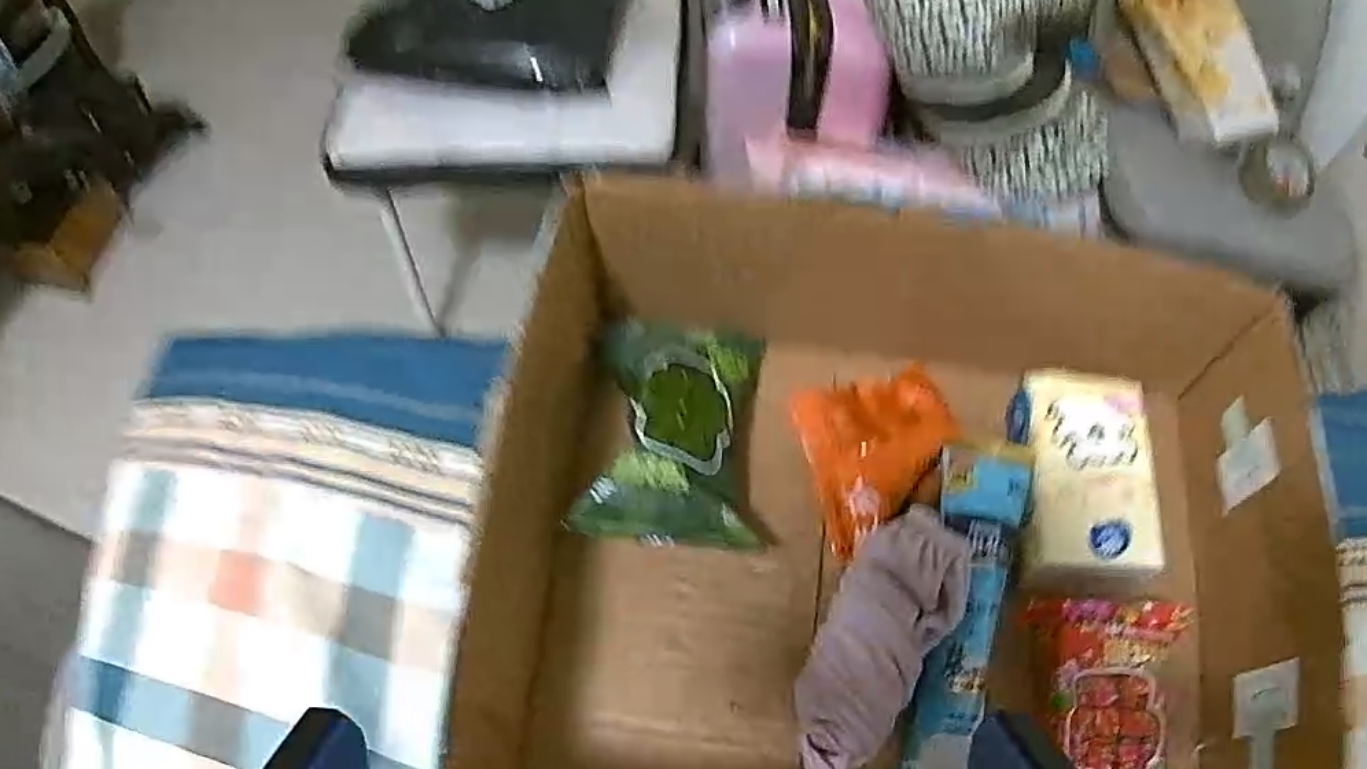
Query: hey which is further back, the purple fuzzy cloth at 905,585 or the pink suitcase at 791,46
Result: The farther one is the pink suitcase.
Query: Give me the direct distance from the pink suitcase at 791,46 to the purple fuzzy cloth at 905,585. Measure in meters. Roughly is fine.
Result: Estimated: 0.80 meters.
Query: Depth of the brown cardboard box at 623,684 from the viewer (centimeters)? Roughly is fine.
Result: I'd say 36 centimeters.
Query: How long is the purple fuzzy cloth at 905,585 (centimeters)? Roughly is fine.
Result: That's around 11 centimeters.
